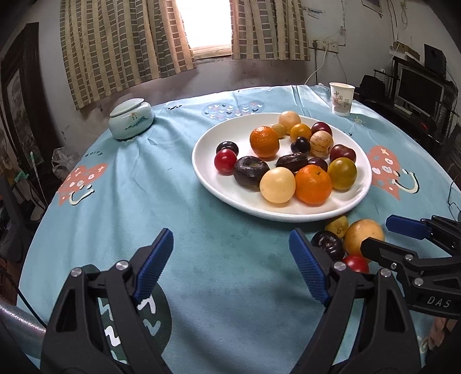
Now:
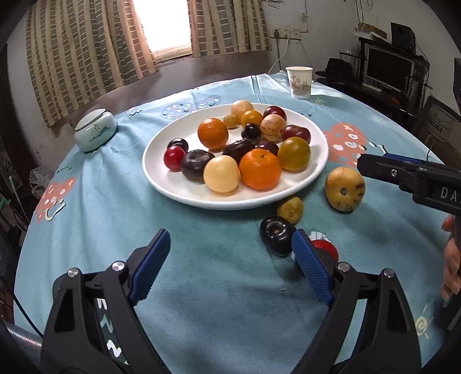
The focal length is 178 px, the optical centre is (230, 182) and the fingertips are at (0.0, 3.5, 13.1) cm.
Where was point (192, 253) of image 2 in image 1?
[243, 260]
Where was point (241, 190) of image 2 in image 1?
[293, 203]
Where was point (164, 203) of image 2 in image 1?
[213, 206]
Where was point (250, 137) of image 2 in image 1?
[301, 151]
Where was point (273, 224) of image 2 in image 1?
[325, 238]
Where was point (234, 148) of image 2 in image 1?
[290, 161]
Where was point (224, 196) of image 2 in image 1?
[277, 207]
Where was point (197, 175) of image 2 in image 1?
[252, 182]
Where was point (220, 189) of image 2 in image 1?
[276, 200]
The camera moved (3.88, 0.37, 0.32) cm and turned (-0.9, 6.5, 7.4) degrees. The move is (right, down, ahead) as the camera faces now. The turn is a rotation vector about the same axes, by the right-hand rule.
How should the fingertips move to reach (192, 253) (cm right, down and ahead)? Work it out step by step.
In image 1: (243, 260)
Lens distortion: too large to triangulate
Depth by eye ≈ 15.4 cm
Right of the camera ≈ -3.5 cm
Down from the camera ≈ 6.7 cm
From the fingertips = (right, down, depth) − fingertips = (-3.5, 6.7, 15.4) − (0.0, 3.5, 13.1) = (-3.5, 3.2, 2.3) cm
Would the fingertips close on that exact spot? no
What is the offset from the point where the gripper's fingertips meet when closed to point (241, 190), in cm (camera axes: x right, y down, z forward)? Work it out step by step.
In image 1: (293, 203)
Lens distortion: too large to triangulate
Depth by eye ≈ 19.3 cm
Right of the camera = (x − centre x) × depth / focal length = (241 − 230) × 19.3 / 178 = 1.2 cm
Down from the camera = (y − centre y) × depth / focal length = (190 − 182) × 19.3 / 178 = 0.9 cm
From the fingertips = (right, down, depth) − fingertips = (1.2, 0.9, 19.3) − (0.0, 3.5, 13.1) = (1.2, -2.6, 6.2) cm
Would the fingertips close on that exact spot? no
